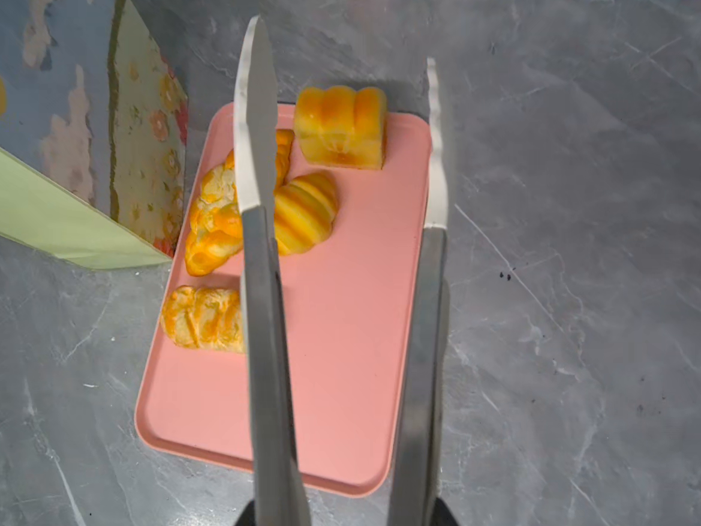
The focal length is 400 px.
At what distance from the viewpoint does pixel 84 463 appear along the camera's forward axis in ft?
1.35

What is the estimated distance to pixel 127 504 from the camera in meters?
0.39

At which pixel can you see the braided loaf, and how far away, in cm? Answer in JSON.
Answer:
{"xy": [214, 221], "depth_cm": 43.5}

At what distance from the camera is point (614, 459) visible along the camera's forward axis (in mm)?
356

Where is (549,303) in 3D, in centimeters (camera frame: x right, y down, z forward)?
(19.6, 3.9, 40.2)

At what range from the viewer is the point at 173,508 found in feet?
1.27

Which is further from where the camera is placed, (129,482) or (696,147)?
(696,147)

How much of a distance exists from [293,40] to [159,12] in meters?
0.21

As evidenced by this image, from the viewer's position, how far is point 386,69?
0.50 m

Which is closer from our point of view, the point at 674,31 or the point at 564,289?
the point at 564,289

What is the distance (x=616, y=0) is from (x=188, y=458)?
675mm

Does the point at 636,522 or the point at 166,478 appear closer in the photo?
the point at 636,522

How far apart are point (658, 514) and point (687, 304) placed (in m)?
0.18

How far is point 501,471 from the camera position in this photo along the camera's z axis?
1.195 ft

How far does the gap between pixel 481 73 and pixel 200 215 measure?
1.160 ft

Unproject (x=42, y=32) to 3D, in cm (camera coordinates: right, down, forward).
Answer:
(-21.8, -15.2, 29.1)

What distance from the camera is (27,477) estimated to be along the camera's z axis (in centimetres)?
41.4

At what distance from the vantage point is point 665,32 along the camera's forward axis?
0.47 meters
